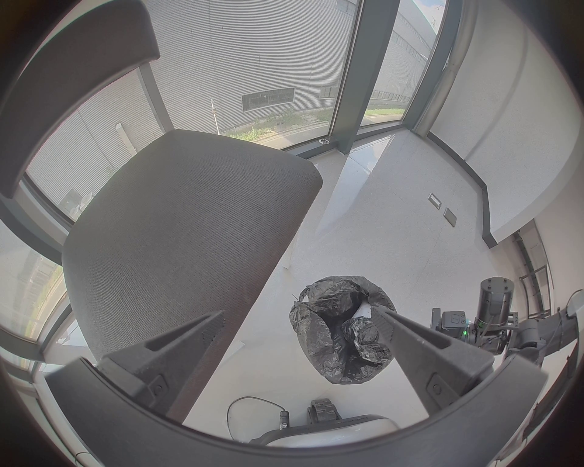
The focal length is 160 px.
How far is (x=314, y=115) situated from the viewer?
0.768m

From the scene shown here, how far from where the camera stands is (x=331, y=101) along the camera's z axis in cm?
74.3

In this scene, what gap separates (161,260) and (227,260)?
2.86 inches

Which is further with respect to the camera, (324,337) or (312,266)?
(312,266)

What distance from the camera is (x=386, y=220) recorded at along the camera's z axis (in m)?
0.739

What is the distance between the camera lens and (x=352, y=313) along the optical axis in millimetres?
362

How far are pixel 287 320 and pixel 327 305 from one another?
247mm

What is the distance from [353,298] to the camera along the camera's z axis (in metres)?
0.342

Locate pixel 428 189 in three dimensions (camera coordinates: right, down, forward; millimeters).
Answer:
(1034, -338, 931)

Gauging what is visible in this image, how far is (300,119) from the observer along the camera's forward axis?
74.1 cm

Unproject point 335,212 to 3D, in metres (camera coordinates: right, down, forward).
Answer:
(0.211, -0.103, 0.730)

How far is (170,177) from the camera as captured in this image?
0.593ft

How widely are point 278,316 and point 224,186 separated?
474mm

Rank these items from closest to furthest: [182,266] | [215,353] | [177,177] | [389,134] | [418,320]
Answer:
1. [215,353]
2. [182,266]
3. [177,177]
4. [418,320]
5. [389,134]

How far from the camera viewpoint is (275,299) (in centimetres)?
52.9

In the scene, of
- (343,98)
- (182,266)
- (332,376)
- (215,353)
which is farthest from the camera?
(343,98)

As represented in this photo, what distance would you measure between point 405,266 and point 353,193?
17.82 inches

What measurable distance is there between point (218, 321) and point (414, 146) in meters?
2.037

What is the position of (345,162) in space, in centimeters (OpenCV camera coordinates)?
(34.2, -45.5, 92.7)

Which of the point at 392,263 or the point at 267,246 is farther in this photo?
the point at 392,263

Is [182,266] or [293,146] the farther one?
[293,146]

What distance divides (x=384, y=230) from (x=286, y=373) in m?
0.733

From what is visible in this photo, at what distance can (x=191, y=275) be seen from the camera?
0.127 m
